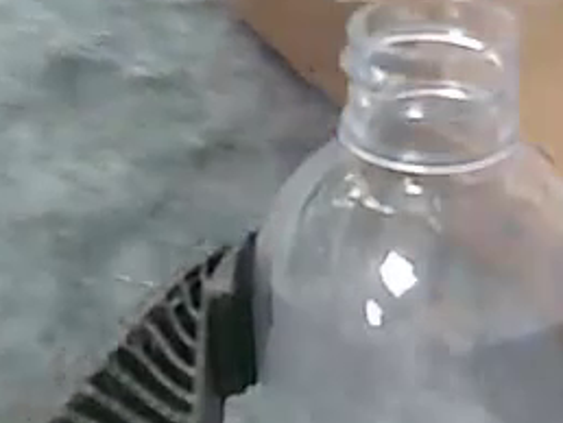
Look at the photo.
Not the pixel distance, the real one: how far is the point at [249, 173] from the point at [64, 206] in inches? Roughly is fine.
Around 2 inches, point to point.
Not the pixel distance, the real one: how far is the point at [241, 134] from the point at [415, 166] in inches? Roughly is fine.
Around 7 inches, point to point.
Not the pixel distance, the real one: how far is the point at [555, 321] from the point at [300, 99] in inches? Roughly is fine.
Around 7 inches, point to point.
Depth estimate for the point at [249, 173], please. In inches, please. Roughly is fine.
It's 11 inches away.
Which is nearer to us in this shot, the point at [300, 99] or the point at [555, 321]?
I'd say the point at [555, 321].
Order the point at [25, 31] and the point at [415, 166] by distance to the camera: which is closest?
The point at [415, 166] is the nearer one.
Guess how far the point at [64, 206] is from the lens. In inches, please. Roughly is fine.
Close to 11 inches.
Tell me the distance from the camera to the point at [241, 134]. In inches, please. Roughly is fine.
The point at [241, 134] sits about 11 inches away.
